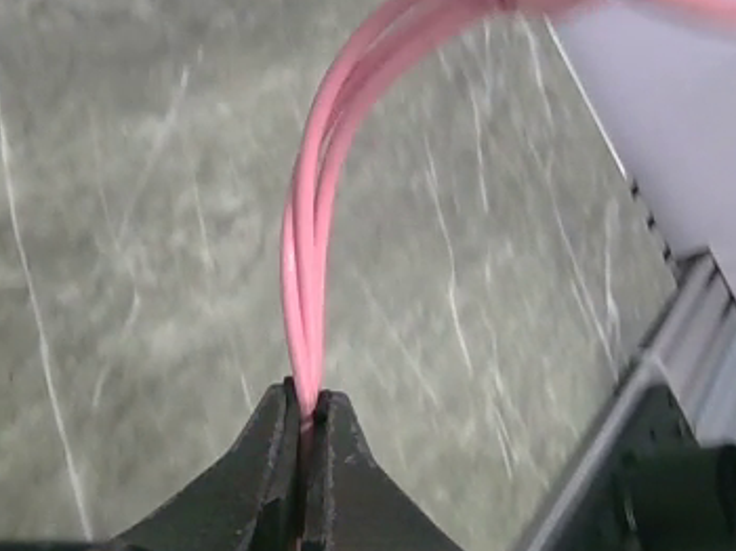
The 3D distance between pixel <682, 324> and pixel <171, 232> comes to 43.3 centimetres.
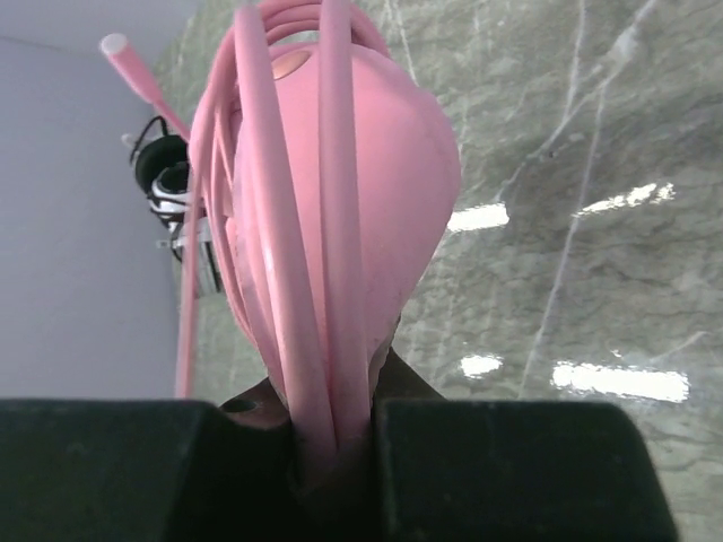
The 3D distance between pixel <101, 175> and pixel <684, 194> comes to 80.0 centimetres.
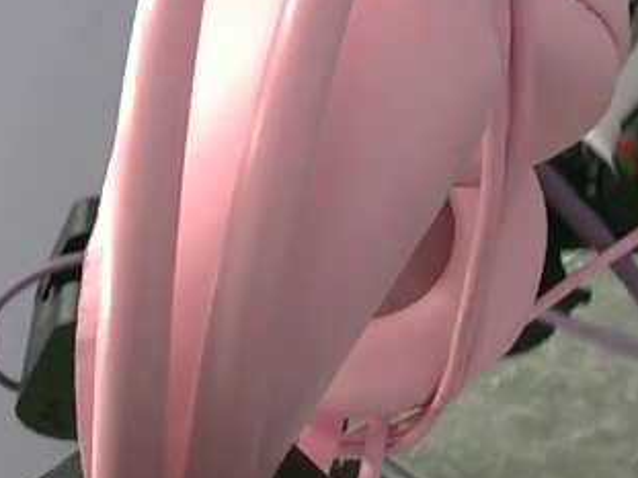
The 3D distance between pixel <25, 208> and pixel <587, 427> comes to 56.2 centimetres.
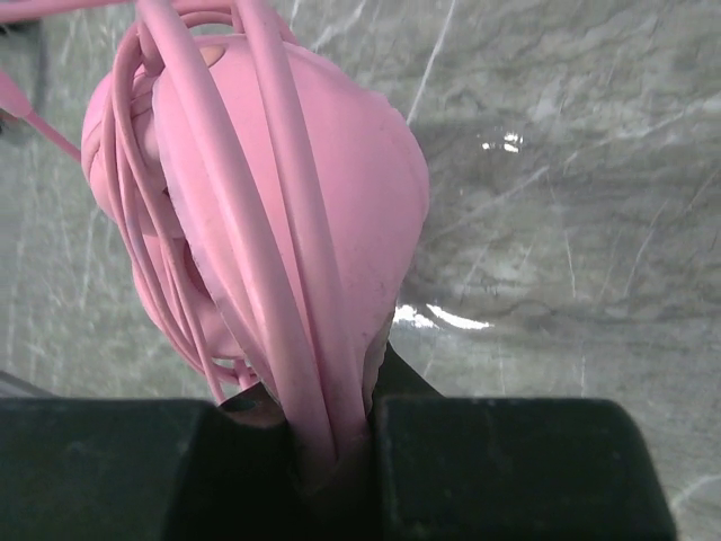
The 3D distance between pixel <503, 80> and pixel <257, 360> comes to 21.6 centimetres.
